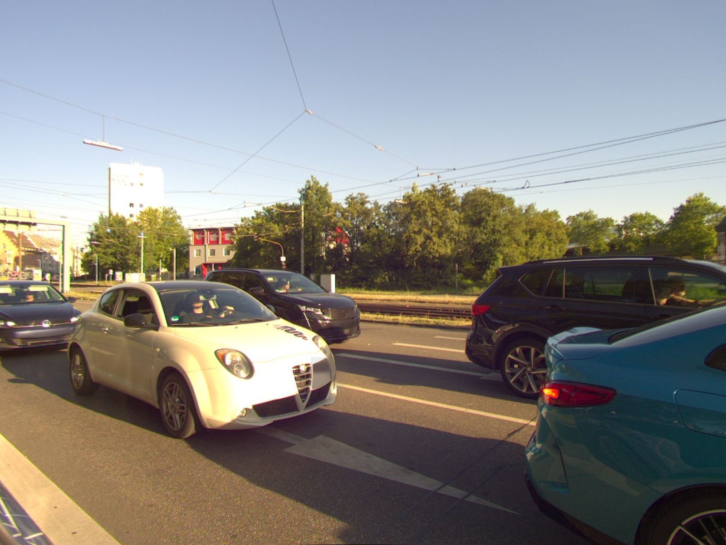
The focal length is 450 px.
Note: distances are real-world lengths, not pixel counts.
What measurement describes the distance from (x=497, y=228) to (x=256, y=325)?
4497 centimetres

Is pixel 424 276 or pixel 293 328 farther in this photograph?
pixel 424 276

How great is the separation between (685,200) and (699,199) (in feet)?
6.99

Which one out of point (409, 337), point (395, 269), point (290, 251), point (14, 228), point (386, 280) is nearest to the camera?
point (409, 337)

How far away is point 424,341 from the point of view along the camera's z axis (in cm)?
1064

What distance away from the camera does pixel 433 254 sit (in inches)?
1803

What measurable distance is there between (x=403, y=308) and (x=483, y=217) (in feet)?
93.6

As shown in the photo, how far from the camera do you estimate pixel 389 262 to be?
5289 centimetres

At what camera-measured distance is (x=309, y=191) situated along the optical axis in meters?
62.0

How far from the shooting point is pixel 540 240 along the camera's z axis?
59.6m

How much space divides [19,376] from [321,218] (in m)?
56.1

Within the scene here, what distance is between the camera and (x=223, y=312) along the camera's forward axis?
6041 mm

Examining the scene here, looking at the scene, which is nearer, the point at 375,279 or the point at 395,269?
the point at 375,279

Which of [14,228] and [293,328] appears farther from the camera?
[14,228]

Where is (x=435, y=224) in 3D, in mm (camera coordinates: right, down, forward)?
(7550, -4825, 46856)

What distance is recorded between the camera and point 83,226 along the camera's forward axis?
1636 inches

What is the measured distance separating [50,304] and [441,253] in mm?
38920

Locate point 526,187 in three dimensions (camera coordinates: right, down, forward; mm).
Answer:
(7579, -3811, 21127)

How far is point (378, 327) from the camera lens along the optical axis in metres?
13.6

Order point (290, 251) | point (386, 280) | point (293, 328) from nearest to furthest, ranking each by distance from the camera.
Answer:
point (293, 328)
point (386, 280)
point (290, 251)

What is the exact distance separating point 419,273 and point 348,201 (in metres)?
15.0

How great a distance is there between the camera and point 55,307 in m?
9.16

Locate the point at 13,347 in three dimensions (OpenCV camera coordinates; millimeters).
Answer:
(-6452, 1344, 8272)
